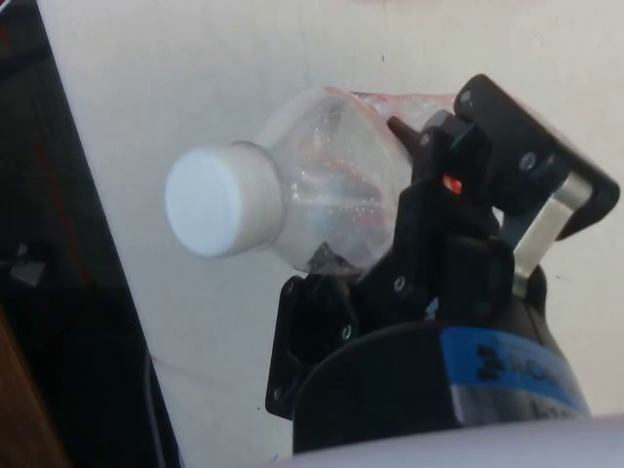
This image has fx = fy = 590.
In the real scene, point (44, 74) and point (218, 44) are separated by 105.6 cm, point to point.
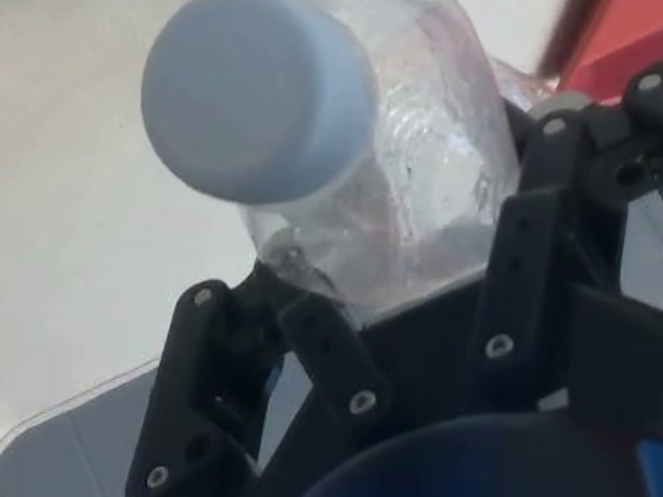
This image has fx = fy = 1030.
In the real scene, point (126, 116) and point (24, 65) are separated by 6.0 cm, point to point.
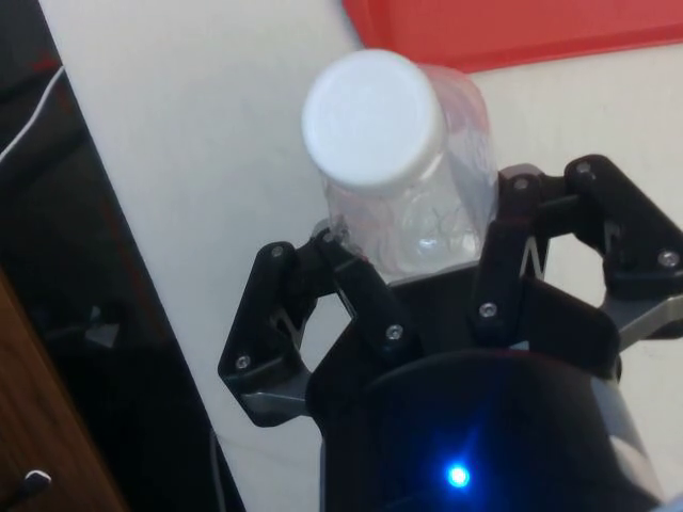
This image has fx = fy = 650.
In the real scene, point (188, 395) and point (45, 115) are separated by 77.6 cm, point to point.
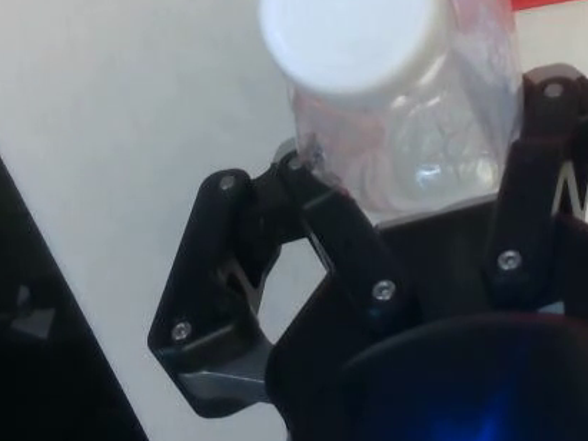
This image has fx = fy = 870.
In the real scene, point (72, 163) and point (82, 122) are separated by 3.5 cm, point to point.
